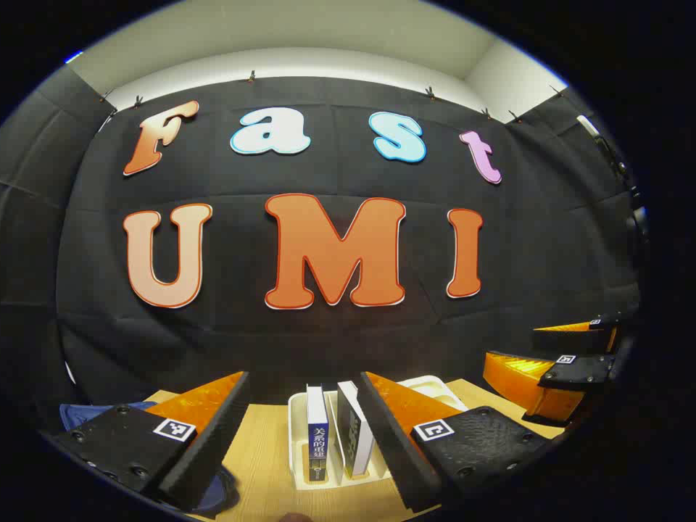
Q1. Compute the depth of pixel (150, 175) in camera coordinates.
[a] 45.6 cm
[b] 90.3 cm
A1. [a]

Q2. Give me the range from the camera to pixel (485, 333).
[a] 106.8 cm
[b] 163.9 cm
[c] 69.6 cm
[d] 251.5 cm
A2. [c]

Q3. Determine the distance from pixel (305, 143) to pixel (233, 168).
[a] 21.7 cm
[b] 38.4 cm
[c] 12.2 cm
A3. [a]

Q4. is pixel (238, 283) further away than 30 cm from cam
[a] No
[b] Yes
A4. [b]

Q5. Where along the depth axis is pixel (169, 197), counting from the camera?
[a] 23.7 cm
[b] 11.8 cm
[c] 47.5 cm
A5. [c]

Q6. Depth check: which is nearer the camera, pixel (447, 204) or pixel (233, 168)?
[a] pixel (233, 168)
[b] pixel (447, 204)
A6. [a]

